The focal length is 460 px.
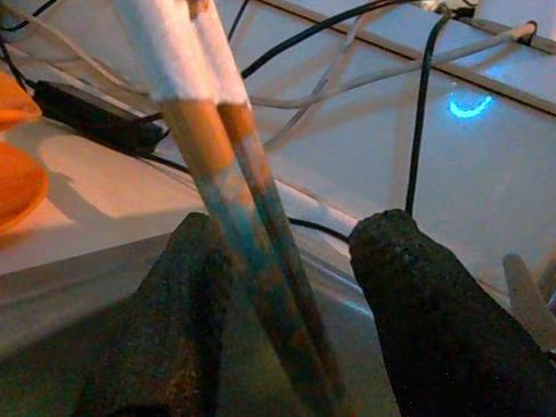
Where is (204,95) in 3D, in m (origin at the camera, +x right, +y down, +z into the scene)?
(-0.011, -0.016, 0.065)

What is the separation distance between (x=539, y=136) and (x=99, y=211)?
0.357 m

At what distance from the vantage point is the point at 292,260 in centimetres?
8.8

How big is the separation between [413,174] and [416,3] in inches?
6.46

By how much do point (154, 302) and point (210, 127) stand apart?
0.028 metres

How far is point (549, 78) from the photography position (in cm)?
37.0

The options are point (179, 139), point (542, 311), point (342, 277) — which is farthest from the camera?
point (342, 277)

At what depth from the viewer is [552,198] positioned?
390 mm

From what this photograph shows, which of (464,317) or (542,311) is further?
(542,311)

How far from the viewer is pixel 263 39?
452 mm

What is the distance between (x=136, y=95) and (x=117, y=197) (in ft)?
0.666

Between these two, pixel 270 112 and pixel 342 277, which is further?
pixel 270 112

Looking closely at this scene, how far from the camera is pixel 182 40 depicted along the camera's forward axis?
0.061m

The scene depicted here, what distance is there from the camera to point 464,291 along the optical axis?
7.4 cm

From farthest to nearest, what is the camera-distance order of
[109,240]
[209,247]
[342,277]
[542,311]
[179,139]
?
[342,277] → [542,311] → [109,240] → [209,247] → [179,139]

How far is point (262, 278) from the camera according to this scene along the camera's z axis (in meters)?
0.081

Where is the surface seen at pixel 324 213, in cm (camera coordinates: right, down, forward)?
(4.6, 0.5, 45.6)

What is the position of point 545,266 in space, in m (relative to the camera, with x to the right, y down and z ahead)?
(0.228, 0.049, 0.396)

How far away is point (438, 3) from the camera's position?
0.411m

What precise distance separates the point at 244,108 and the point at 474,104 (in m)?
0.378

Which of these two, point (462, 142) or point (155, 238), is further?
point (462, 142)

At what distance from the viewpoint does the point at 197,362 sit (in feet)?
0.217

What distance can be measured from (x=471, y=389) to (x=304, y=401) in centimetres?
4.5
